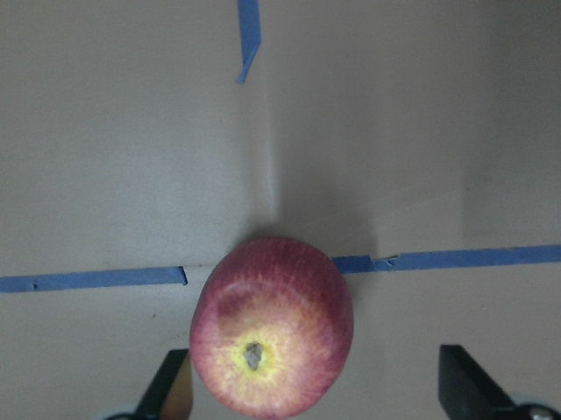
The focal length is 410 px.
Compared with the jaws, the apple is off to the left.
In the gripper's frame, the apple's up/down displacement from the approach line is 0.007 meters up.
